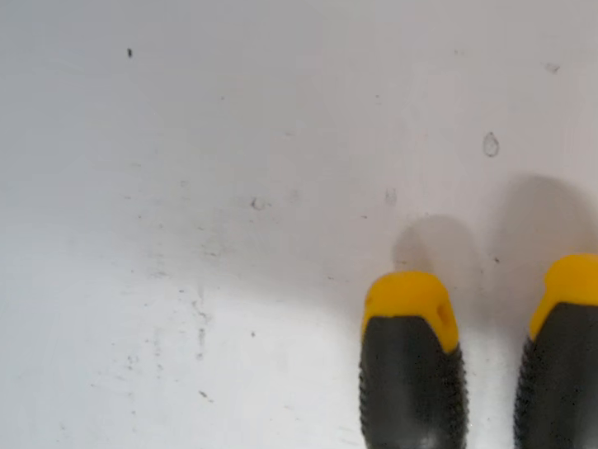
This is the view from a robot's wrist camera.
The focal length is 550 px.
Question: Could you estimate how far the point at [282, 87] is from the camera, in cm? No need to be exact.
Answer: around 16 cm

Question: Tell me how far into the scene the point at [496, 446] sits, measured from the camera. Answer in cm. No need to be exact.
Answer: around 14 cm

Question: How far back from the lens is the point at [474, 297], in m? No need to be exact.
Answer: around 0.14 m

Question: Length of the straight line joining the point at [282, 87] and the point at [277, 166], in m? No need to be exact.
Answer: around 0.02 m

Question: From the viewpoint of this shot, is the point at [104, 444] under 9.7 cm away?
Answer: nope

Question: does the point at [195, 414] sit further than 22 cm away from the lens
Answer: nope

